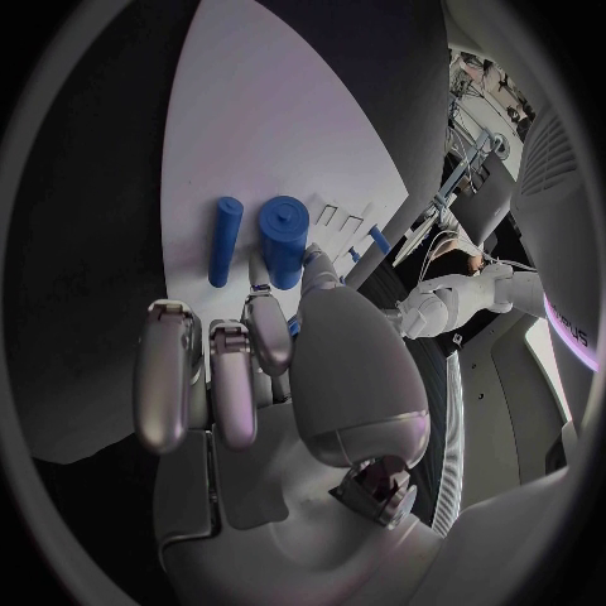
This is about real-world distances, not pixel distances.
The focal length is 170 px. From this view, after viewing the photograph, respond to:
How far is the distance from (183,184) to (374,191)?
0.207 meters

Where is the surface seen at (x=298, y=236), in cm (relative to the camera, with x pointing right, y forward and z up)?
(0.0, 10.0, 3.2)

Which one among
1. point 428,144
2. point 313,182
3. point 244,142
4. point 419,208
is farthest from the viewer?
point 419,208

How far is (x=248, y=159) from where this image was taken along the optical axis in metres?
0.077

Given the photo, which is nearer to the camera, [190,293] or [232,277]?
[190,293]

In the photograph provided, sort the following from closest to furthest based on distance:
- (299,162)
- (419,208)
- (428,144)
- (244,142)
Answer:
(244,142) < (299,162) < (428,144) < (419,208)

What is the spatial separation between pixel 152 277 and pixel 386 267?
2.766m

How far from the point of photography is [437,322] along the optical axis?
31.4 cm

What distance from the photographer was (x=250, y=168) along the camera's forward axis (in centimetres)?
8.1

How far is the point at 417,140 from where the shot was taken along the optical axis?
0.160 metres

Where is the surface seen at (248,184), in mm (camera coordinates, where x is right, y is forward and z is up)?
(-29, 88, 55)

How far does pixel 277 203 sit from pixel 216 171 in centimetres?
4.3

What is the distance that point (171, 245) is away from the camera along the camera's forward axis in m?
0.079

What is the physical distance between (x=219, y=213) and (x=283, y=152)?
0.157 feet

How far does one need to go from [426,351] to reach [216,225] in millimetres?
2838

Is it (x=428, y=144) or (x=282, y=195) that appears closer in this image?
(x=282, y=195)

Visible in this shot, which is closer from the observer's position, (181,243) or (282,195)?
(181,243)

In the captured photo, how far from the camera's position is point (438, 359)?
211.6cm

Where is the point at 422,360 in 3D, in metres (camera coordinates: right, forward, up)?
(1.716, 1.930, -0.646)

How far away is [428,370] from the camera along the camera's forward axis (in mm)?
1889

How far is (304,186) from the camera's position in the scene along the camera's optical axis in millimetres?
117

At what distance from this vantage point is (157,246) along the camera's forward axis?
7.8cm
